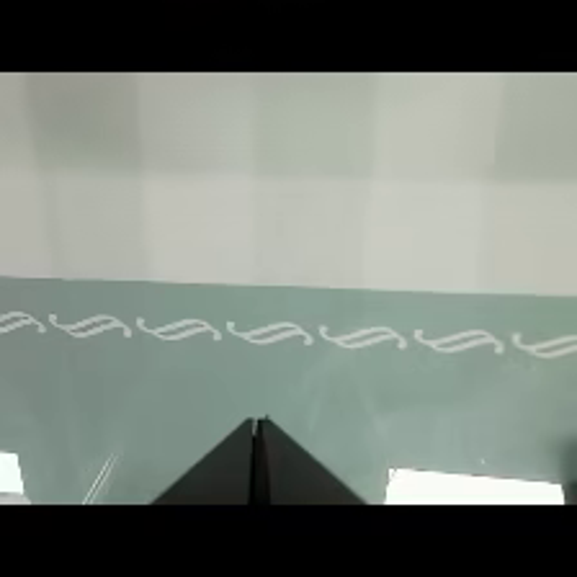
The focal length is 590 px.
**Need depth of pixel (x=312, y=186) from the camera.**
8.7 inches from the camera.

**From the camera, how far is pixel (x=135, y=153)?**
Pixel (x=135, y=153) sits about 8.7 inches away.

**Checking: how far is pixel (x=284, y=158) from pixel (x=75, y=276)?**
Roughly 3.8 inches in a straight line.

